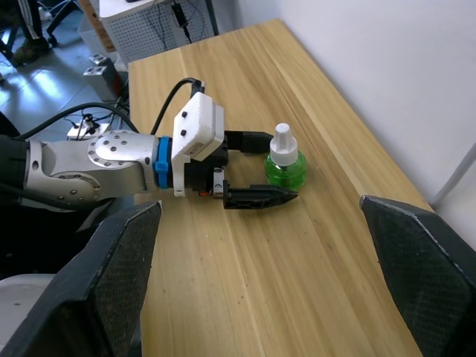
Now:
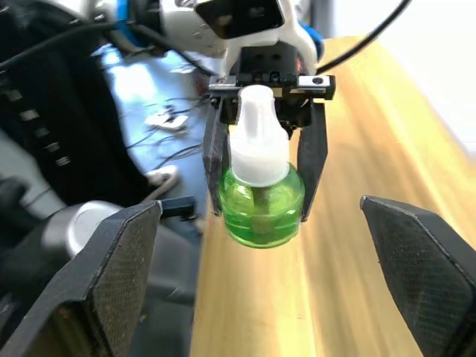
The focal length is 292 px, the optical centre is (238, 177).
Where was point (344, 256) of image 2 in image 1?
[291, 281]
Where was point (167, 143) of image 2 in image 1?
hidden
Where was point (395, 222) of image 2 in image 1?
on the gripper
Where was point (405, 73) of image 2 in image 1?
[316, 58]
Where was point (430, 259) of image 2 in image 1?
on the gripper
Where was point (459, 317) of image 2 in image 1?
on the gripper
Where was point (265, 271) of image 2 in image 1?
[212, 318]
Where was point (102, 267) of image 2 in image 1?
on the gripper
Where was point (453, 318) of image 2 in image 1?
on the gripper
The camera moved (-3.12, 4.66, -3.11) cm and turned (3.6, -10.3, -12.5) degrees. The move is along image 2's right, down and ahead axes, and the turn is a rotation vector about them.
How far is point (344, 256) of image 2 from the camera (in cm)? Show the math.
Match in image 1: (291, 281)
Lens distortion: small
Without the rotation = (291, 281) rotated by (-3.6, 10.3, 12.5) degrees = (321, 323)
Parallax in y = 323 - 256 = 67 px
Pixels from centre = 323 - 177 = 146 px
Depth = (focal length · move down - pixels from centre · move ahead) / parallax = (292 · 4.66 - 146 · (-3.11)) / 67 = (1360.72 - (-454.06)) / 67 = 1814.78 / 67 = 27.1 cm
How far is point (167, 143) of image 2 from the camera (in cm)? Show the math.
Match in image 1: hidden, so can't triangulate
Estimated depth ≈ 149.6 cm
